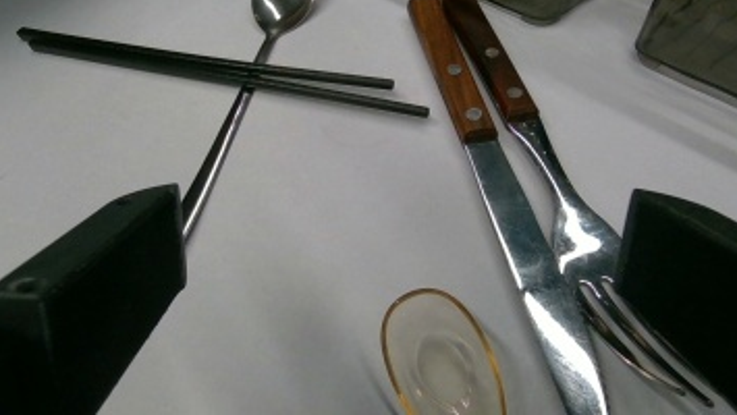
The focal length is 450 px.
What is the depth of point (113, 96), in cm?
22.3
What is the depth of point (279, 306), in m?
0.140
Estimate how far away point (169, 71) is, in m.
0.227
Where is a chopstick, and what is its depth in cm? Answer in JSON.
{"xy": [121, 54], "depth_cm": 23.7}
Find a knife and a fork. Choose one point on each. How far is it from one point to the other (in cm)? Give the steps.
Knife: at (547, 293), depth ≈ 12.9 cm
Fork: at (586, 243), depth ≈ 13.8 cm
Offset in the image plane ≈ 2.0 cm
Depth offset = 13.8 - 12.9 = 0.9 cm
Distance = √(offset in the image plane² + depth offset²) = √(2.0² + 0.9²) = 2.2 cm
